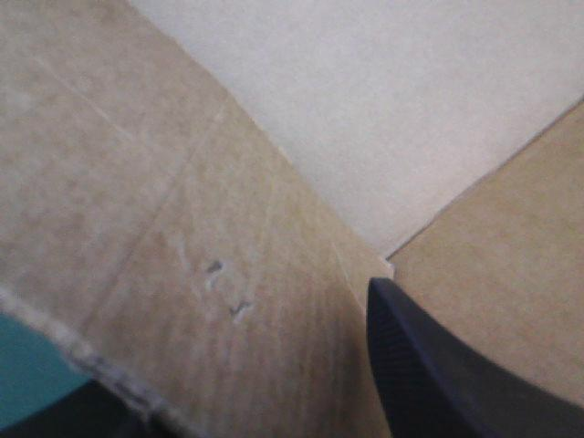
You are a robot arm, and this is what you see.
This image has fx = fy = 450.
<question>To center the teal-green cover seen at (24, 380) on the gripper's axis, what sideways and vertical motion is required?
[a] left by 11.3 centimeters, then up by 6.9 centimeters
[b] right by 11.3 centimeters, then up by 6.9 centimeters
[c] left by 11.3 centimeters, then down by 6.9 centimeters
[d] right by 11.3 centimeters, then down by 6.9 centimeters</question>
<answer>[c] left by 11.3 centimeters, then down by 6.9 centimeters</answer>
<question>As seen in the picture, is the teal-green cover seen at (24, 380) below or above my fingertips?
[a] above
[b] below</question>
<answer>[b] below</answer>
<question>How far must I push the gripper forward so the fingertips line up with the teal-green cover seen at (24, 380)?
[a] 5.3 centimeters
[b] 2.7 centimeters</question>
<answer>[a] 5.3 centimeters</answer>
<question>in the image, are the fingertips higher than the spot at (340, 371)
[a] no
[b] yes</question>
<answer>[b] yes</answer>
